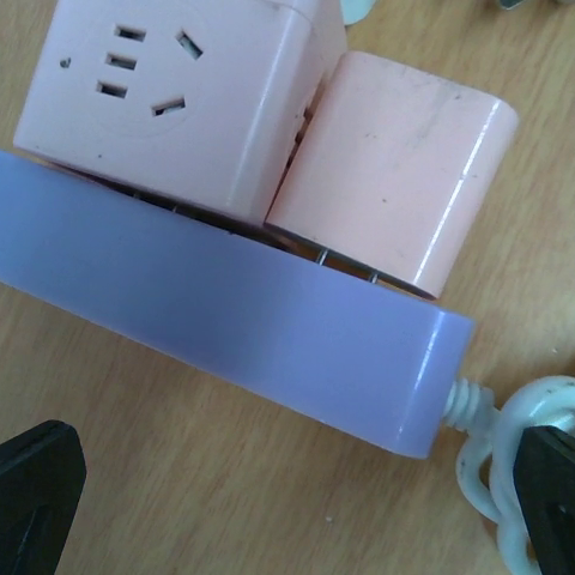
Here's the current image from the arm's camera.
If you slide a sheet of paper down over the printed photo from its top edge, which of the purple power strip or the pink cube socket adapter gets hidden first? The pink cube socket adapter
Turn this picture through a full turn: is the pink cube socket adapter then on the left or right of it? Left
